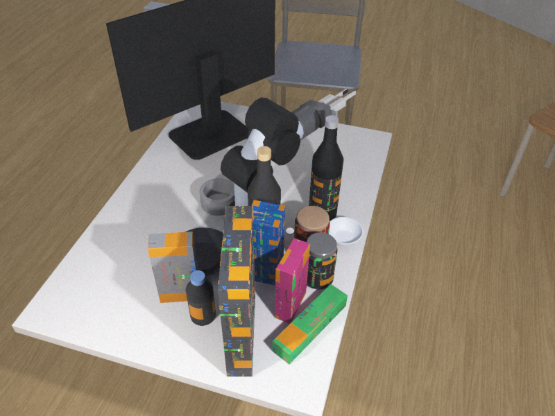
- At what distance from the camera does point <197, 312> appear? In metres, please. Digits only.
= 1.14
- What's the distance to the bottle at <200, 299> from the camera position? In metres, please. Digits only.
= 1.11
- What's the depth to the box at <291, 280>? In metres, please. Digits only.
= 1.07
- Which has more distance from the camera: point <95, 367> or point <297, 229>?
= point <95, 367>
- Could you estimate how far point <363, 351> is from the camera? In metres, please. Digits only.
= 2.05
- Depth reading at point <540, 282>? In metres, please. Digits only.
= 2.29
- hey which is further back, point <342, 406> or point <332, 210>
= point <342, 406>
